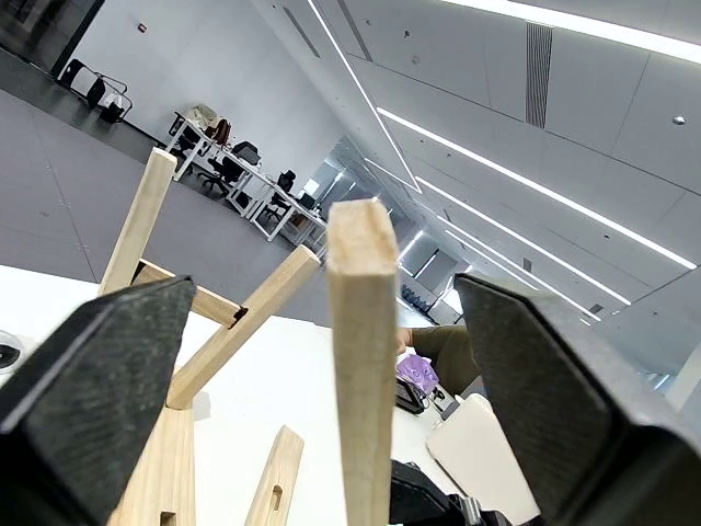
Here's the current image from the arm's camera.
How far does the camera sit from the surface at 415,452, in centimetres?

70.8

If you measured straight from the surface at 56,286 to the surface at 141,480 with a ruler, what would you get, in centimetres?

26.2

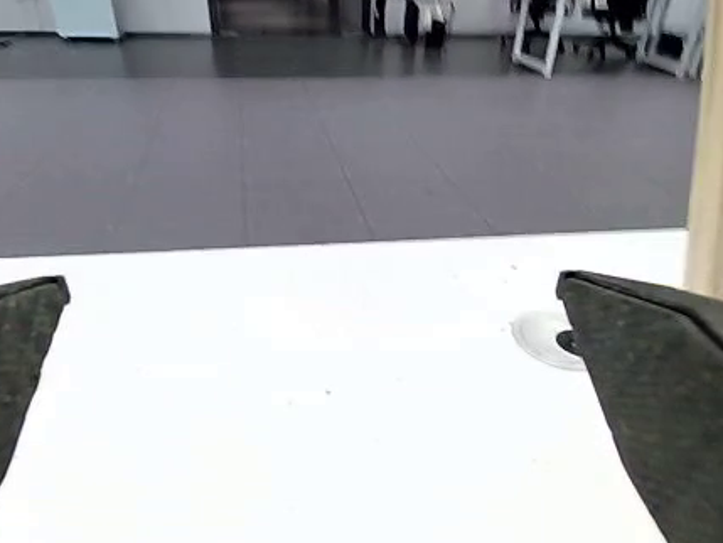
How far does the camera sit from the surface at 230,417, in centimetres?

28.4

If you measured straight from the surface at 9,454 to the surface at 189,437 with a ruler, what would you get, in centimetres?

20.3

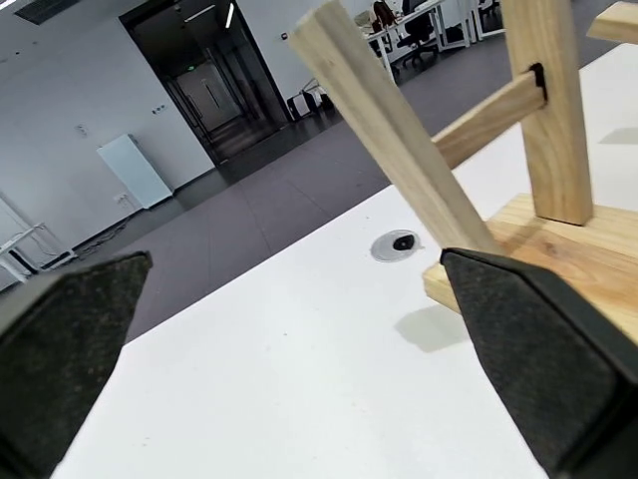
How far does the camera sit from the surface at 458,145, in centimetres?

21.4

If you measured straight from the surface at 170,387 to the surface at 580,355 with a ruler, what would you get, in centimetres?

43.3

